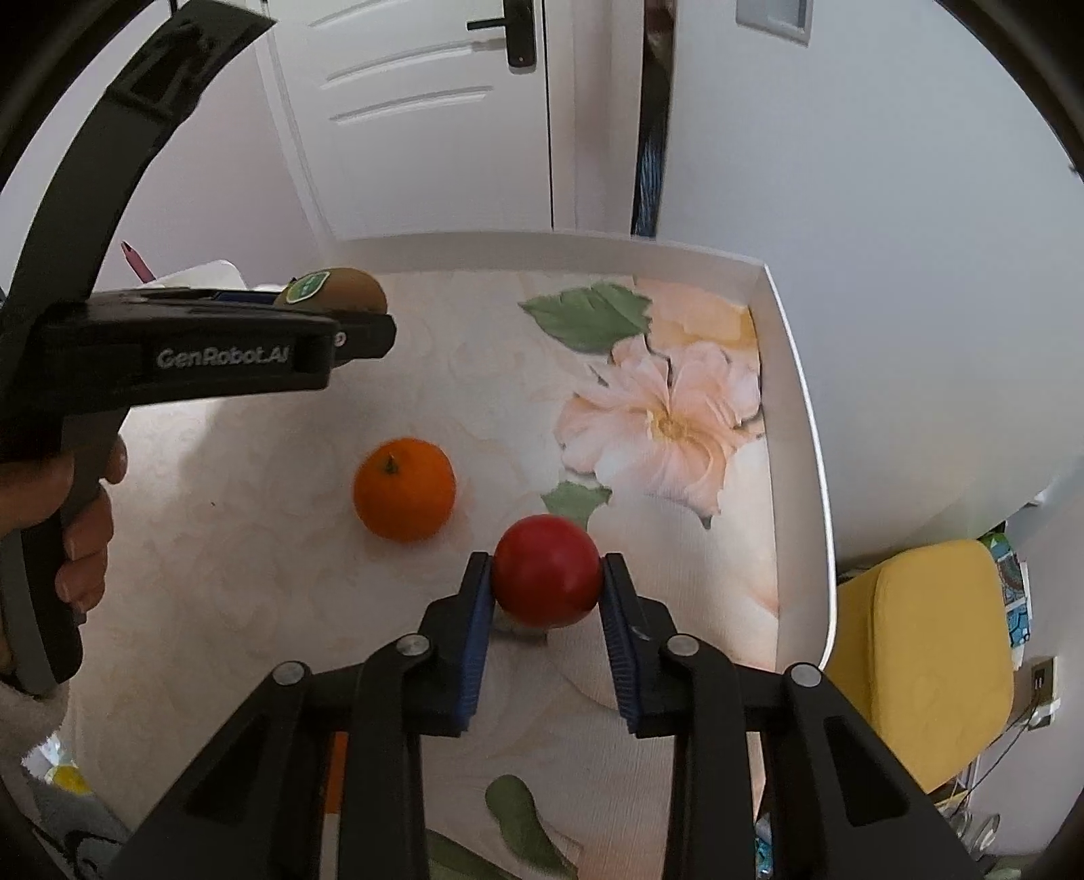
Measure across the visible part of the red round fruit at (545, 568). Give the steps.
Actual size ≈ 3.1 cm
Edges: (540, 515), (551, 628)
Apparent size = sqrt((551 - 540)^2 + (628 - 515)^2) = 114 px
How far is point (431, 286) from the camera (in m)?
0.228
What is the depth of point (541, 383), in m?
0.189
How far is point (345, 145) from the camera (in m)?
0.827
